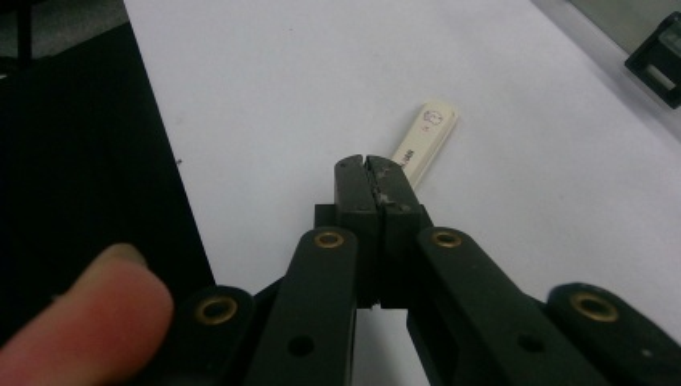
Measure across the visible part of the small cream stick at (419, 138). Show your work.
True size ≈ 1.4 cm
Edges: (408, 132), (438, 150)
Size in the image = √((438 − 408)² + (150 − 132)²) = 35 px
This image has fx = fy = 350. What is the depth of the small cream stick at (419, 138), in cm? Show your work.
Distance from the camera = focal length × true size ÷ size in the image = 350 × 1.4 ÷ 35 = 14.0 cm
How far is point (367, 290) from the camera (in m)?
0.08
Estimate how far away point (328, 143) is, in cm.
13.9
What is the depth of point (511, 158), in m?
0.13
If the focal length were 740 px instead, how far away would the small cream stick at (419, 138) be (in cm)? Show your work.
Distance from the camera = focal length × true size ÷ size in the image = 740 × 1.4 ÷ 35 = 29.6 cm
